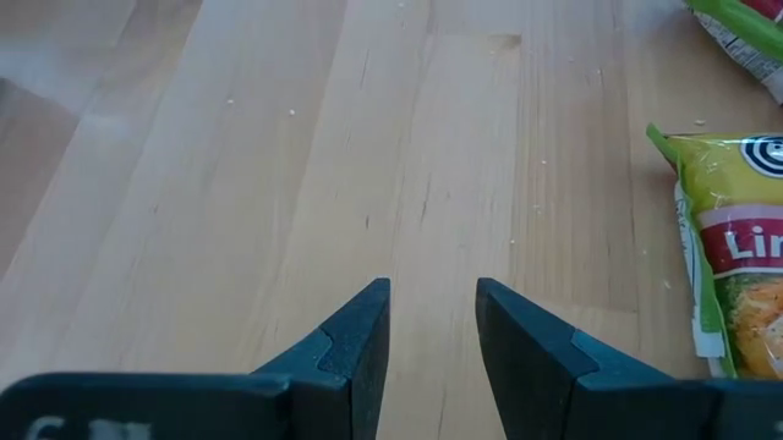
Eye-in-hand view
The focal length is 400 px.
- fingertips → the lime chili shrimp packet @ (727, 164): 4 in
